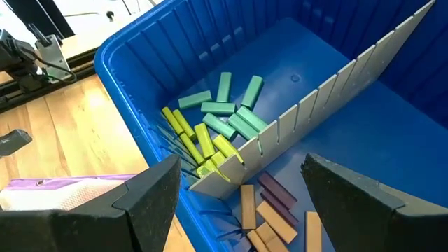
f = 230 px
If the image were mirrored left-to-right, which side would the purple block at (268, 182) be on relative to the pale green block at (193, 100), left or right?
Left
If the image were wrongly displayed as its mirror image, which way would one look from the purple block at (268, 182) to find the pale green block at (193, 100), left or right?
Right
